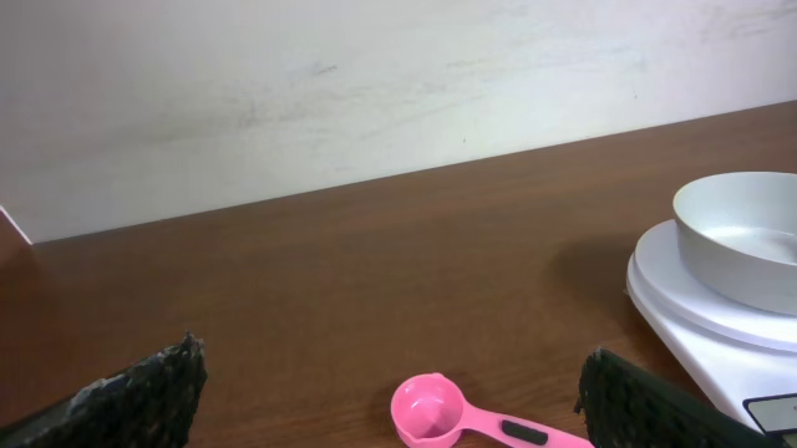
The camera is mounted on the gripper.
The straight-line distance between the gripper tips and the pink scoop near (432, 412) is 19.6 cm.
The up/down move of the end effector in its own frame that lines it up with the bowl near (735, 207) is 5.1 cm down.
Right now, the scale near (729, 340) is 26.2 cm from the gripper tips.
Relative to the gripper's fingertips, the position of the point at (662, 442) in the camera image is lower.
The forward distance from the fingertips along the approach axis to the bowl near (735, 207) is 21.3 cm.
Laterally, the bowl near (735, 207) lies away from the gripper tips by 25.9 cm right.
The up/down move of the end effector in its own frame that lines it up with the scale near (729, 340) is 10.3 cm down.
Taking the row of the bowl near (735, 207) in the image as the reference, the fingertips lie below it.
